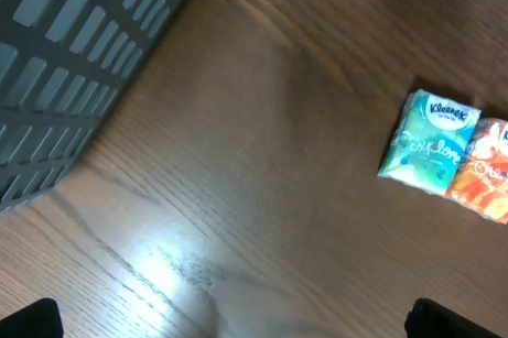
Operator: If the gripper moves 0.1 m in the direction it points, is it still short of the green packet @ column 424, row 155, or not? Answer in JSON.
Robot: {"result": true}
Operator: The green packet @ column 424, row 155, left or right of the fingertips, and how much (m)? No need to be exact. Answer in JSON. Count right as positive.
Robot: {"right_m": 0.15}
